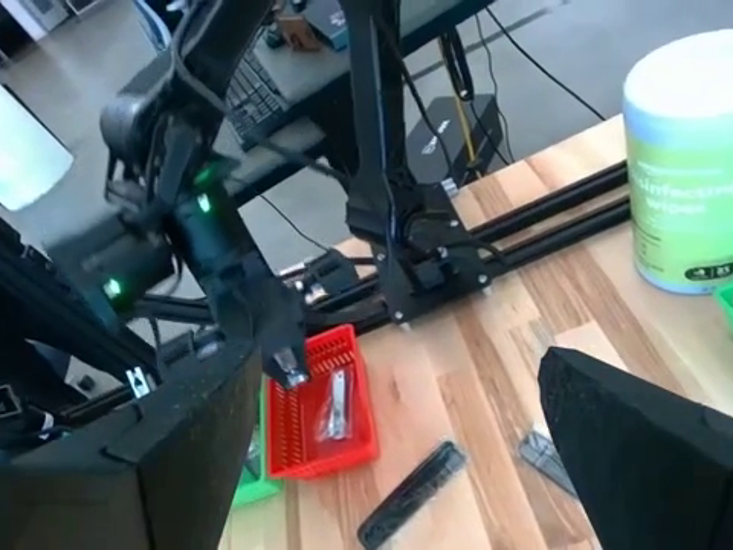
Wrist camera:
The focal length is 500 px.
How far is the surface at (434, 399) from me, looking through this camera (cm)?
Looks like 52.8 centimetres.
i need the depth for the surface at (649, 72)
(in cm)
Roughly 39.7 centimetres.
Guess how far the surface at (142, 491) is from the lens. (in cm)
Depth: 5.8 centimetres.
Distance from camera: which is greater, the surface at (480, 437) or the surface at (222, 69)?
Farther: the surface at (480, 437)
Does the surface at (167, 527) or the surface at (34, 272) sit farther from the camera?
The surface at (34, 272), by depth.
